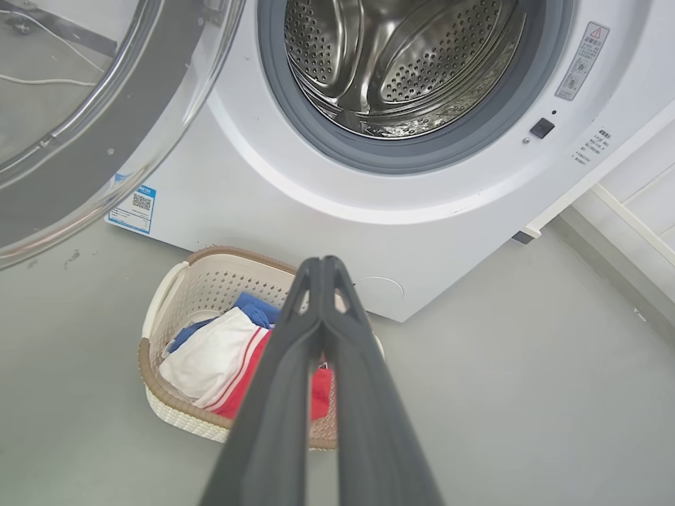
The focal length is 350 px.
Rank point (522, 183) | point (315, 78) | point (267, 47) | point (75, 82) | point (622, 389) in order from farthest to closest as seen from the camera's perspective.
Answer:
point (622, 389)
point (315, 78)
point (522, 183)
point (267, 47)
point (75, 82)

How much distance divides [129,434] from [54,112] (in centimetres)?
40.2

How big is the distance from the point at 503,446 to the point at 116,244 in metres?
0.84

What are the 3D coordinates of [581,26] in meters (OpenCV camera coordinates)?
(0.261, -0.244, 0.356)

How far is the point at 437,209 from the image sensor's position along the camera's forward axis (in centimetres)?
53.7

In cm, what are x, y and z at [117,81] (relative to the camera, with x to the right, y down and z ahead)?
(-17.2, -13.4, 26.4)

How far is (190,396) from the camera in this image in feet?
1.52

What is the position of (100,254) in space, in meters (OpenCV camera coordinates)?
(-0.394, 0.002, 0.573)

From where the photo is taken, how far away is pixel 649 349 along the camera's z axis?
131.2 cm

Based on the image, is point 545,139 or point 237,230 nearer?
point 545,139

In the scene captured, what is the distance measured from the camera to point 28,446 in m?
0.40

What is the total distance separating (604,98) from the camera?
39.5cm

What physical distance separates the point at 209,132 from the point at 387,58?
47.8 centimetres

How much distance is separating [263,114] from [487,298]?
84.2 centimetres

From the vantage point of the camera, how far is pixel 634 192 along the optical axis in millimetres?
1633

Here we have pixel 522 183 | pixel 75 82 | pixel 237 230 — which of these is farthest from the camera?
pixel 237 230

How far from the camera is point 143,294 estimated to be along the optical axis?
564 mm

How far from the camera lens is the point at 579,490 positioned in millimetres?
733

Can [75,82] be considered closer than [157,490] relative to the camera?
Yes

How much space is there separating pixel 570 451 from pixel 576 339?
43.1cm

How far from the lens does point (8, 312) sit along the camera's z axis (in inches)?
18.32

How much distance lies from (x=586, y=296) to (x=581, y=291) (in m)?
0.03

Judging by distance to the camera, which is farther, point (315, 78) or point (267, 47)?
point (315, 78)
